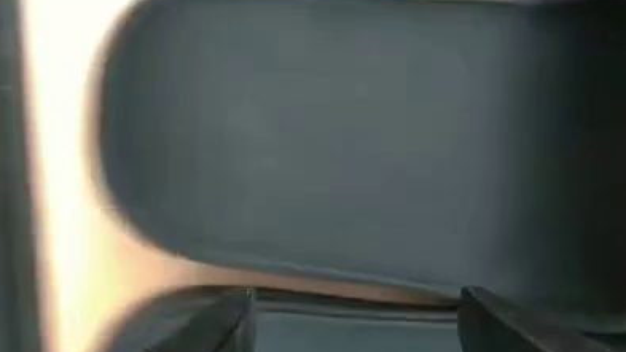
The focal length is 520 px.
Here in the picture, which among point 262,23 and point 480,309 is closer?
point 480,309

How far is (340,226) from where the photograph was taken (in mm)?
158

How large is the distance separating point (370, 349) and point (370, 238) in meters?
0.039

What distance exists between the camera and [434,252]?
163mm

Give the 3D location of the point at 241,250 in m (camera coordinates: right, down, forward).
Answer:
(-0.021, 0.022, 0.151)

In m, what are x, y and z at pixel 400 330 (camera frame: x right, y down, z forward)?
(0.029, 0.052, 0.169)

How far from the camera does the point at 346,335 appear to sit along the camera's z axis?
0.543 ft

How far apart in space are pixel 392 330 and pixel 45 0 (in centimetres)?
14.5

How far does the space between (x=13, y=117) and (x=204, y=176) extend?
0.057 metres

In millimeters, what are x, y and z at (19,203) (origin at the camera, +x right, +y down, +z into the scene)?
(-85, 8, 148)

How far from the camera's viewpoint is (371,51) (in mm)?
160

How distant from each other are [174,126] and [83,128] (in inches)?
1.08

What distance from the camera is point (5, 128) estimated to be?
0.147 metres

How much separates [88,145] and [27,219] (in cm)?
2.8

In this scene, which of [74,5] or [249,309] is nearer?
[249,309]

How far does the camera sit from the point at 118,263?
15.4cm

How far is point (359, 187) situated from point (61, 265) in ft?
0.303

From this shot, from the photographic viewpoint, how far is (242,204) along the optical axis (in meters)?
0.152

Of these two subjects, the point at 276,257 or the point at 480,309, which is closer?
the point at 480,309

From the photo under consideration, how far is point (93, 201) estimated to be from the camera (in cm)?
15.2

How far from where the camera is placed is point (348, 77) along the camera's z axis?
15.9cm
